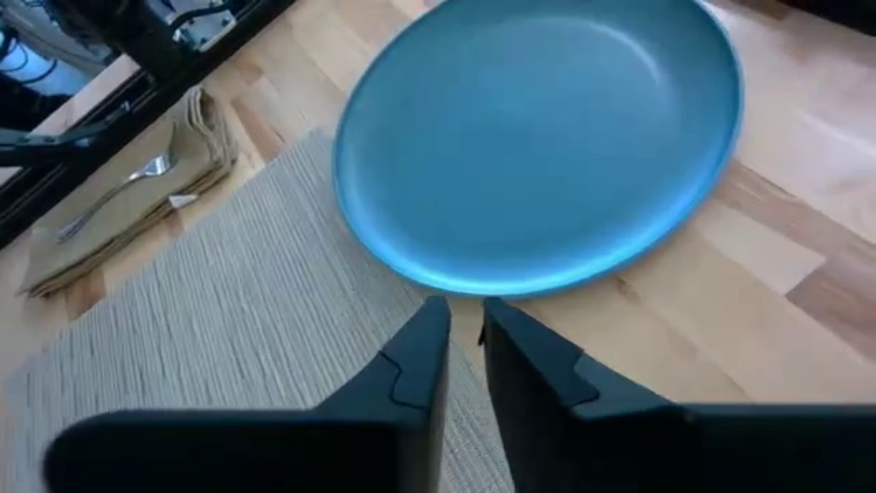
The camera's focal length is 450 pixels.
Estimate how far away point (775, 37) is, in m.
0.272
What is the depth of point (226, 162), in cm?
40.4
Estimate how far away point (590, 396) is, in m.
0.061
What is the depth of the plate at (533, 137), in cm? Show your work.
Physical span ≈ 25.3 cm
Opposite edges: (334, 148), (732, 148)
Span in pixels = 732 - 334 = 398 px
Distance = focal length × physical span / span in pixels = 450 × 25.3 / 398 = 28.6 cm
